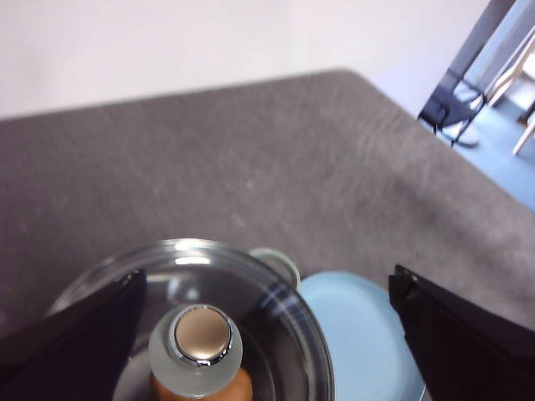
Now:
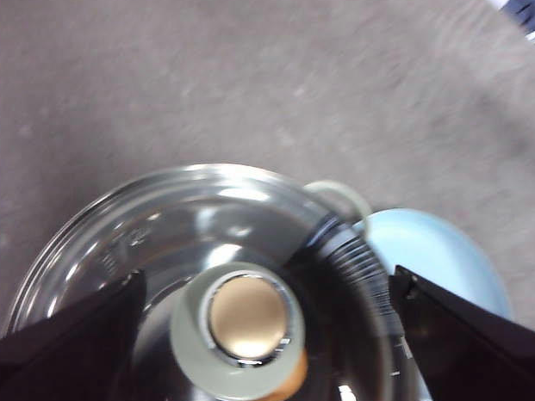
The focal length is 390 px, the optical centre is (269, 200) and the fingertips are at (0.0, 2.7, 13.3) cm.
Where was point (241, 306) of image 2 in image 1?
[198, 326]
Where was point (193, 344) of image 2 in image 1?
[165, 360]
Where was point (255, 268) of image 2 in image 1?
[208, 305]
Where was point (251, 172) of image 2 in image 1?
[208, 244]
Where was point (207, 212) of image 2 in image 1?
[174, 278]
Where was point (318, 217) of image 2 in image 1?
[260, 274]
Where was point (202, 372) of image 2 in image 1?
[174, 379]
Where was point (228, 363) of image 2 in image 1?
[191, 365]
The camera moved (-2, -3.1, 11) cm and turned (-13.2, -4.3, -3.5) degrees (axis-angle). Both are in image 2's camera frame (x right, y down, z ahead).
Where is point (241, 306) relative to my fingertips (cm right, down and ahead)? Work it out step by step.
Same point in image 1: (198, 326)
Lens distortion: small
Corrected for the turn = (198, 326) rotated by (13.2, 4.3, 3.5) degrees = (226, 228)
Disparity in y = 228 - 306 = -78 px
Pixels from centre = 228 - 200 = 28 px
Depth = (focal length * move down - pixels from centre * move ahead) / disparity = (390 * (-3.1) - 28 * 11) / (-78) = (-1209 - 308) / (-78) = -1517 / (-78) = 19.4 cm
Right of the camera = (x - centre x) * depth / focal length = (241 - 269) * 19.4 / 390 = -1.4 cm
Down from the camera = (y - centre y) * depth / focal length = (306 - 200) * 19.4 / 390 = 5.3 cm
Offset = (right, down, depth) - fingertips = (-1.4, 5.3, 19.4) - (0.0, 2.7, 13.3) = (-1.4, 2.6, 6.1) cm
If I closed now, would that point be between the fingertips? no
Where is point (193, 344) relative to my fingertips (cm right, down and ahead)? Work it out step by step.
Same point in image 1: (165, 360)
Lens distortion: small
Corrected for the turn = (165, 360) rotated by (13.2, 4.3, 3.5) degrees = (195, 256)
Disparity in y = 256 - 344 = -88 px
Pixels from centre = 256 - 200 = 56 px
Depth = (focal length * move down - pixels from centre * move ahead) / disparity = (390 * (-3.1) - 56 * 11) / (-88) = (-1209 - 616) / (-88) = -1825 / (-88) = 20.7 cm
Right of the camera = (x - centre x) * depth / focal length = (193 - 269) * 20.7 / 390 = -4.0 cm
Down from the camera = (y - centre y) * depth / focal length = (344 - 200) * 20.7 / 390 = 7.6 cm
Offset = (right, down, depth) - fingertips = (-4.0, 7.6, 20.7) - (0.0, 2.7, 13.3) = (-4.0, 4.9, 7.4) cm
If I closed now, would that point be between the fingertips? no
